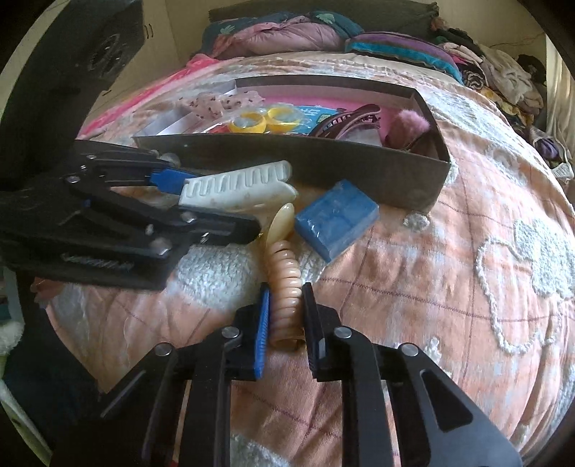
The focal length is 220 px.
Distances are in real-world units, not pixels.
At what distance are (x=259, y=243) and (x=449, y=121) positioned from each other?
301mm

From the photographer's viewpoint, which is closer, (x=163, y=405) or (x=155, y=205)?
(x=163, y=405)

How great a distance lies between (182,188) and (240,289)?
81 mm

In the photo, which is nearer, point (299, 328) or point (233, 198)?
point (299, 328)

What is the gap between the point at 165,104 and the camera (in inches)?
14.64

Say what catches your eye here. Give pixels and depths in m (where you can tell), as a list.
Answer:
- blue box (336, 219): 0.114 m
- dark tray (323, 161): 0.132 m
- beige spiral hair tie (286, 284)

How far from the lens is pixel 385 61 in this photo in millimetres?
653

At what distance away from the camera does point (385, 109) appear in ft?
0.787

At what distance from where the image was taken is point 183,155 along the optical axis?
0.177 metres

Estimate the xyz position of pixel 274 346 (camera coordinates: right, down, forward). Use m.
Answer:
(-0.006, 0.054, 0.098)

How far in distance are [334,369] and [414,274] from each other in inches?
2.96

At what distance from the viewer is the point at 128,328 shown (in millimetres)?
108

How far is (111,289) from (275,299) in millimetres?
130

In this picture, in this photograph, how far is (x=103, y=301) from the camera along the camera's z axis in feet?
0.399

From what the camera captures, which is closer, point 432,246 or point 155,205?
point 432,246

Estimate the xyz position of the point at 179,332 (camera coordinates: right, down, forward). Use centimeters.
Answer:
(-6.0, 5.4, 10.5)

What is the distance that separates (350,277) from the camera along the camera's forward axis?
0.381 feet

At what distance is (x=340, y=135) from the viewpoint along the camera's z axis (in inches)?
5.94
